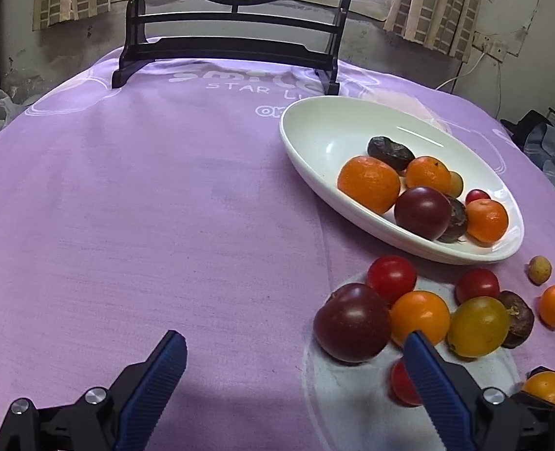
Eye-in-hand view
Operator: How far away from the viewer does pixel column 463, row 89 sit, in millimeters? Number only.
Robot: 995
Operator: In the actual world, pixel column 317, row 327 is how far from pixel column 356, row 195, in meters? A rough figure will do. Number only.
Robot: 0.10
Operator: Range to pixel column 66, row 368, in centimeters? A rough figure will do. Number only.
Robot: 11
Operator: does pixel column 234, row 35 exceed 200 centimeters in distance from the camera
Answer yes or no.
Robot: No
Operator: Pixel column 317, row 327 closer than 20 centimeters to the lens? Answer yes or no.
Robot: Yes
